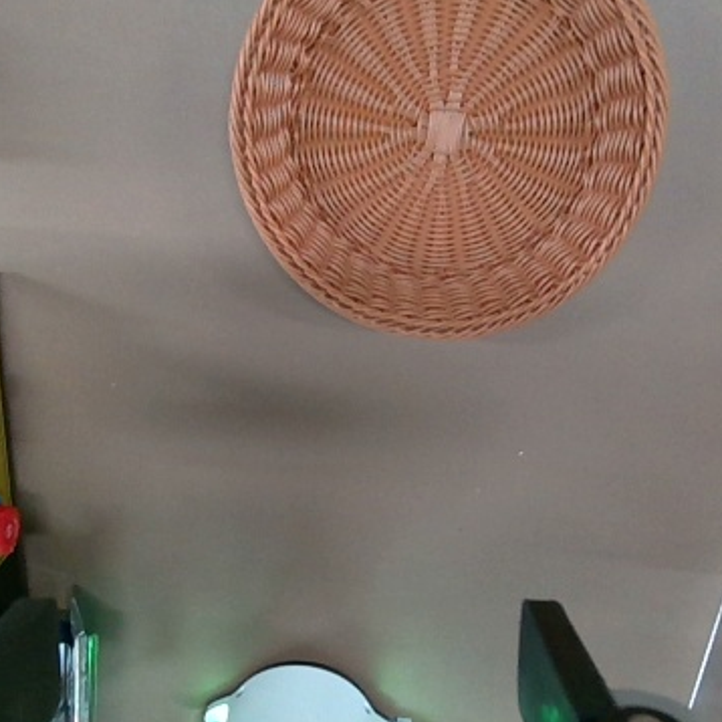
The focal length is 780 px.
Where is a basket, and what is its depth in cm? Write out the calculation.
Location: (450, 87)
Opposite edges: (235, 84), (661, 137)
Size in pixels = √((661 − 235)² + (137 − 84)²) = 429 px
True size ≈ 28.8 cm
Distance = focal length × true size / size in pixels = 780 × 28.8 / 429 = 52.4 cm
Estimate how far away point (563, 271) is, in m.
0.563
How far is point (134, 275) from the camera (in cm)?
62.9
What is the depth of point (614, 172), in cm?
55.0
